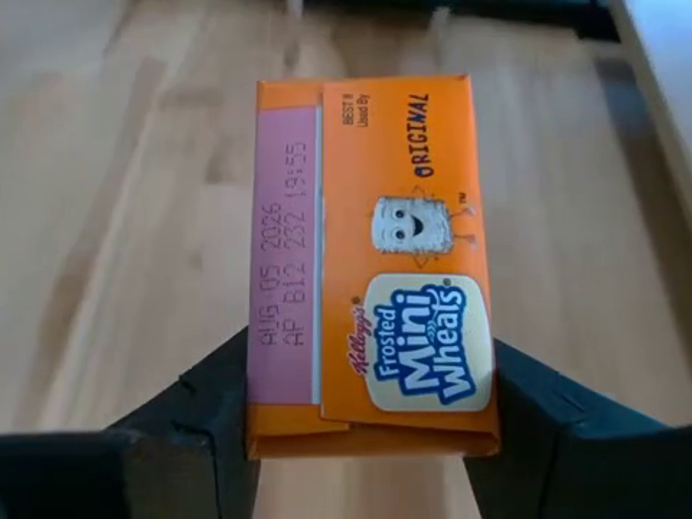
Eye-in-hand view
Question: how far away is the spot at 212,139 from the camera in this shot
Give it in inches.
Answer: approximately 10.9 inches

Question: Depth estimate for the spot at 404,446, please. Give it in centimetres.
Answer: approximately 7.7 centimetres

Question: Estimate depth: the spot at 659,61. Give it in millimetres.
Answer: approximately 286 millimetres

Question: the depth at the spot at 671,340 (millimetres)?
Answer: approximately 248 millimetres

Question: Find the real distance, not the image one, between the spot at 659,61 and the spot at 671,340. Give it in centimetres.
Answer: approximately 16.4 centimetres

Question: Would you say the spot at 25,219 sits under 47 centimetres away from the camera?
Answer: yes

